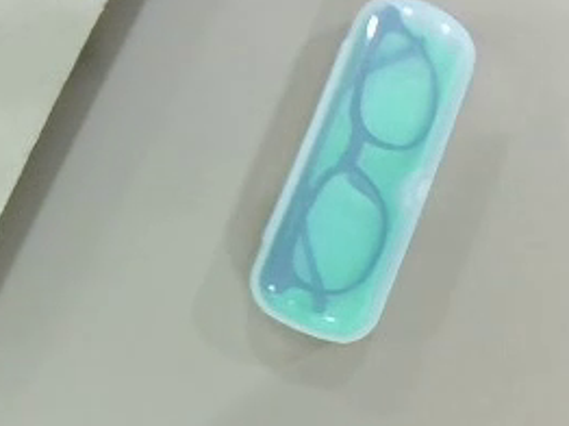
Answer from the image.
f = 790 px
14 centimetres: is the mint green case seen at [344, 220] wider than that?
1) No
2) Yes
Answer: 1)
